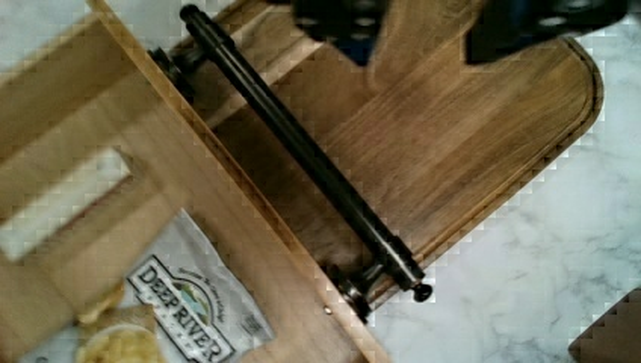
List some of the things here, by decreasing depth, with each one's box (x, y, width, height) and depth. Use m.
brown wooden board: [216, 0, 386, 271]; 0.431 m
wooden drawer: [0, 2, 389, 361]; 0.415 m
white rectangular block: [0, 148, 130, 114]; 0.379 m
Deep River chip bag: [21, 210, 253, 153]; 0.360 m

